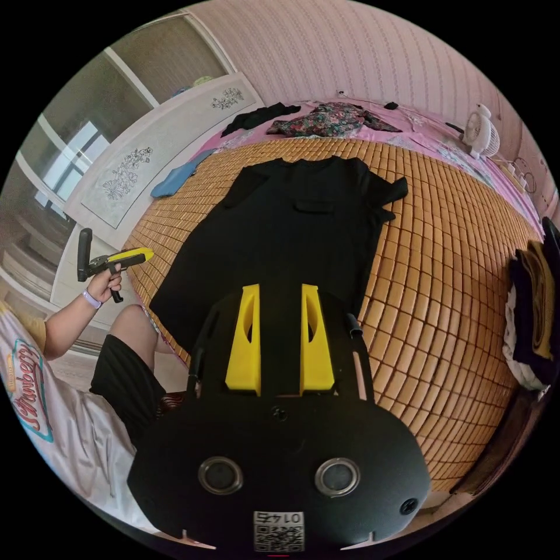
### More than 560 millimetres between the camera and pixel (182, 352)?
Nope

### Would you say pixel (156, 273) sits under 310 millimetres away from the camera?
Nope

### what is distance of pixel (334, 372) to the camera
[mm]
About 61 millimetres

